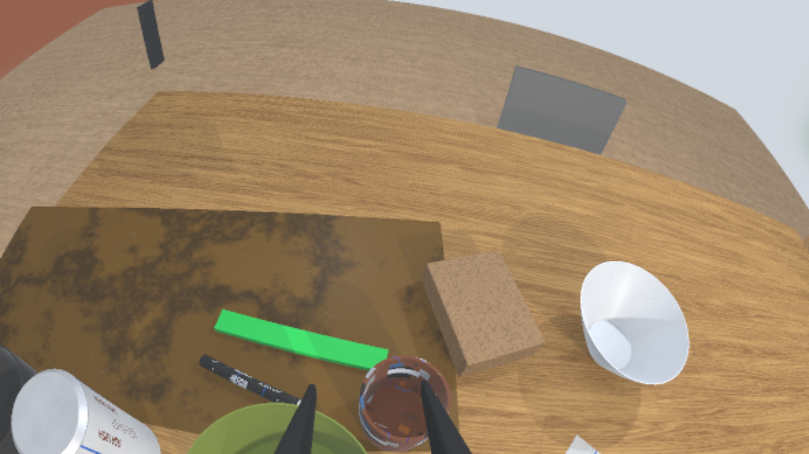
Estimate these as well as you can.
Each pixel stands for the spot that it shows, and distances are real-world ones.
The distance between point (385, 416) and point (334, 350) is 3 inches.
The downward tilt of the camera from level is 47°.
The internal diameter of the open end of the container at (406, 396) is 2 inches.
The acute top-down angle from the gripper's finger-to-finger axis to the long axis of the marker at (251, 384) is 23°.
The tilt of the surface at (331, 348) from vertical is 90°.
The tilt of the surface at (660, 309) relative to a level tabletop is 57°.
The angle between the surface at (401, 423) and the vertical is 90°.
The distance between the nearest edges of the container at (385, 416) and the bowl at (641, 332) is 5 inches.
